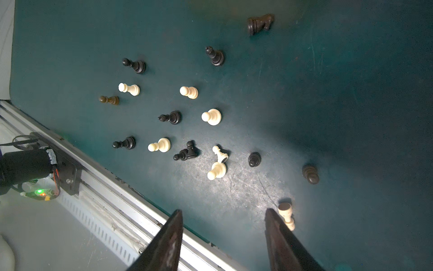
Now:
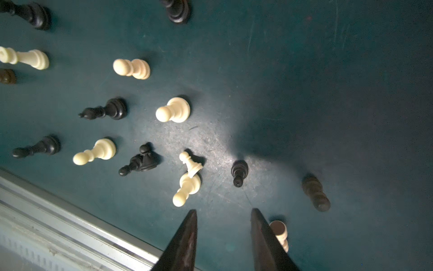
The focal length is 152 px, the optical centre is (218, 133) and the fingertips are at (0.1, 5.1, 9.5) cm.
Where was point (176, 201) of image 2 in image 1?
[210, 176]
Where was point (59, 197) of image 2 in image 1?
[125, 183]
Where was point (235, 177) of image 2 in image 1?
[251, 163]
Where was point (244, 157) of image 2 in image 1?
[257, 150]
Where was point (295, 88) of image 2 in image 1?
[291, 100]
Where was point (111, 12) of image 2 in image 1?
[179, 62]
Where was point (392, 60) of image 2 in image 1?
[355, 79]
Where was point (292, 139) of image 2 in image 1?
[291, 136]
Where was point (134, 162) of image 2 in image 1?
[182, 153]
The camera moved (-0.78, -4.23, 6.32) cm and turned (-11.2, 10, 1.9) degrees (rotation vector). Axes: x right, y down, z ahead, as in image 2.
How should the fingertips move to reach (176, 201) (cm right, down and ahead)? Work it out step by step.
In image 1: (210, 176)
Lens distortion: small
Corrected for the turn = (210, 176) rotated by (11.2, -10, -1.9) degrees = (185, 146)
Parallax in y = 146 − 201 = -55 px
Pixels from centre = 146 − 133 = 13 px
Depth = (focal length × move down − pixels from centre × move ahead) / parallax = (152 × (-4.23) − 13 × 6.32) / (-55) = (-642.96 − 82.16) / (-55) = -725.12 / (-55) = 13.2 cm
Right of the camera ≈ -3.7 cm
Down from the camera ≈ 5.5 cm
From the fingertips = (right, down, depth) − fingertips = (-3.7, 5.5, 13.2) − (0.1, 5.1, 9.5) = (-3.8, 0.4, 3.7) cm
If I closed now, would that point be between the fingertips? no
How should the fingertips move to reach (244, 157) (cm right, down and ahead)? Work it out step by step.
In image 1: (257, 150)
Lens distortion: small
Corrected for the turn = (257, 150) rotated by (11.2, -10, -1.9) degrees = (230, 119)
Parallax in y = 119 − 157 = -38 px
Pixels from centre = 119 − 133 = -14 px
Depth = (focal length × move down − pixels from centre × move ahead) / parallax = (152 × (-4.23) − (-14) × 6.32) / (-38) = (-642.96 − (-88.48)) / (-38) = -554.48 / (-38) = 14.6 cm
Right of the camera = (x − centre x) × depth / focal length = (244 − 218) × 14.6 / 152 = 2.5 cm
Down from the camera = (y − centre y) × depth / focal length = (157 − 133) × 14.6 / 152 = 2.3 cm
From the fingertips = (right, down, depth) − fingertips = (2.5, 2.3, 14.6) − (0.1, 5.1, 9.5) = (2.4, -2.8, 5.1) cm
If I closed now, would that point be between the fingertips? no
